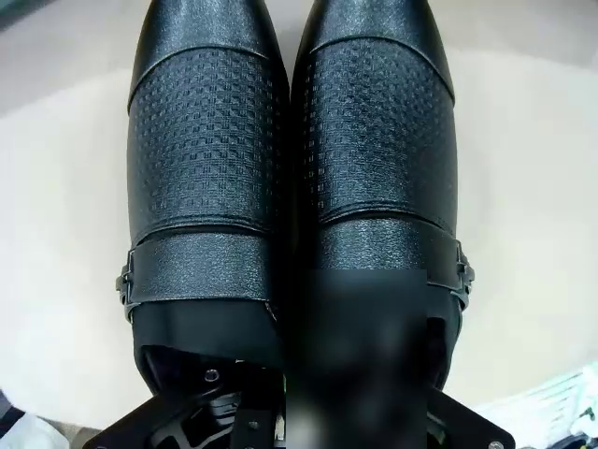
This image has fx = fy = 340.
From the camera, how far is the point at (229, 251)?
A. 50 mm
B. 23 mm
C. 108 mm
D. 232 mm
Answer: C
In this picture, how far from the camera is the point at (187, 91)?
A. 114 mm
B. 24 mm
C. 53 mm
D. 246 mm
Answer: A
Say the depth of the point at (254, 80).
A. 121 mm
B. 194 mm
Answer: A
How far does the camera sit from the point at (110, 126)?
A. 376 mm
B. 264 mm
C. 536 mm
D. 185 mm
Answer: D
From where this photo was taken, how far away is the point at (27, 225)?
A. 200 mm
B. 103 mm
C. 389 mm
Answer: A
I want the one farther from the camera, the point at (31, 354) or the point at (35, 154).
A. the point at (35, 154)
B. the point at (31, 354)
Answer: B
